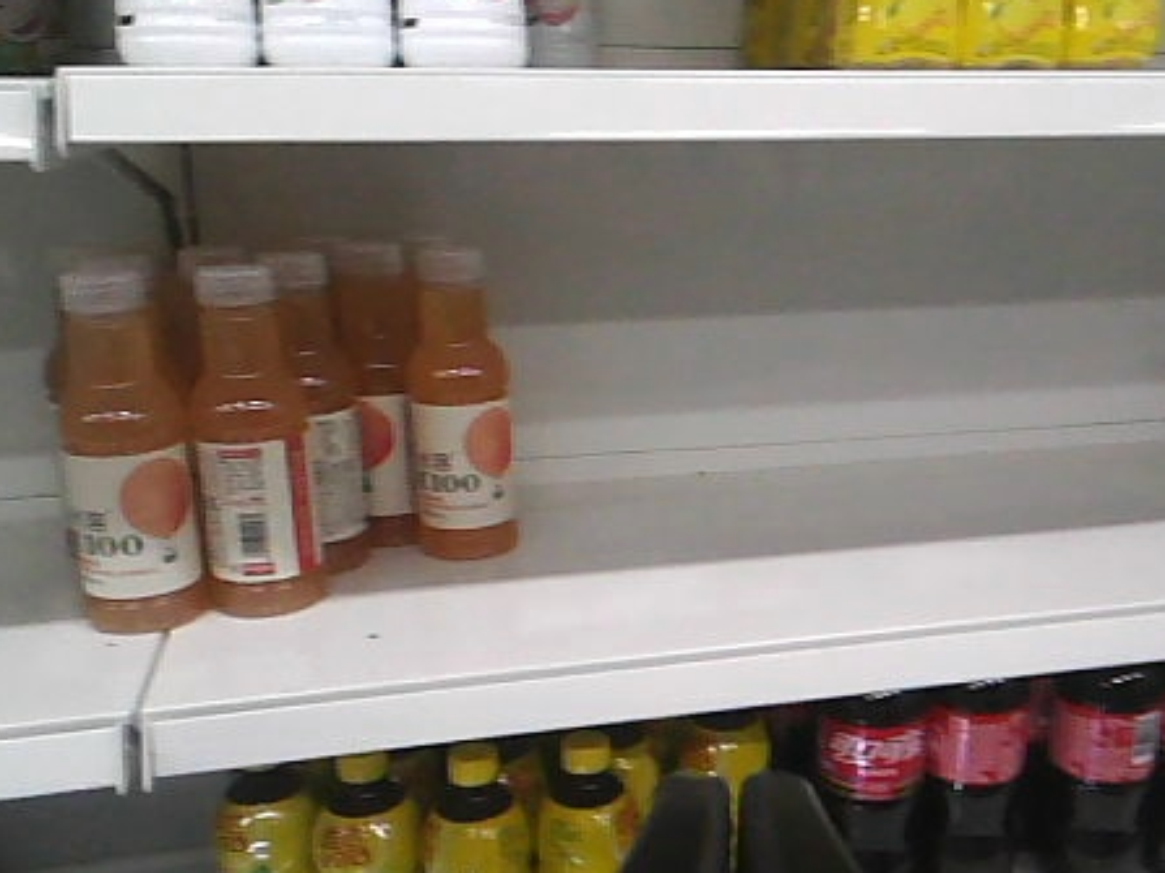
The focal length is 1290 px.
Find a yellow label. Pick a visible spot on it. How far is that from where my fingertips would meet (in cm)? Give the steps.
Where the fingertips would meet: at (733, 870), depth ≈ 12.0 cm
Yellow label: at (1012, 1), depth ≈ 71.8 cm
Forward = object depth − fingertip depth = 71.8 − 12.0 = 59.8 cm
Right of the fingertips ≈ 15.5 cm
Down from the fingertips ≈ -33.3 cm
Straight-line distance = √(forward² + right² + down²) = √(59.8² + 15.5² + (-33.3)²) = 70.2 cm
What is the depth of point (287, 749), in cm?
65.4
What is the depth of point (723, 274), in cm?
98.8
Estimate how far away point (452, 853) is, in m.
0.784
